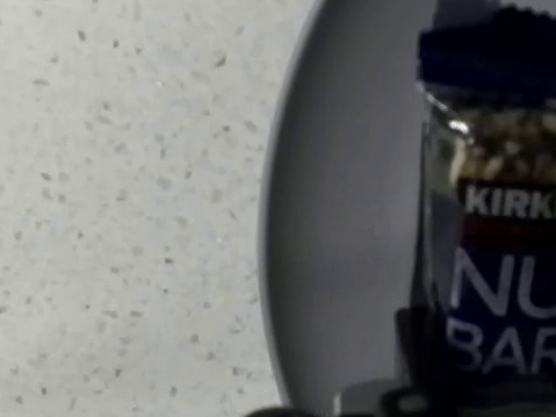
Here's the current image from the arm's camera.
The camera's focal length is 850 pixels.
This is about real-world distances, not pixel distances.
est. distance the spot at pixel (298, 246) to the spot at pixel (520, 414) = 81mm.
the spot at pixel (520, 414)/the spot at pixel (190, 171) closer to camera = The spot at pixel (520, 414).
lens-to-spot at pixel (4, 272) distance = 245mm.
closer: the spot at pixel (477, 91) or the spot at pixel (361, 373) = The spot at pixel (477, 91).
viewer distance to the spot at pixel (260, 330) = 233mm.
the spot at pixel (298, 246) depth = 212mm.
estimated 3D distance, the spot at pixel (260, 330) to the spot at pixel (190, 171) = 47mm.
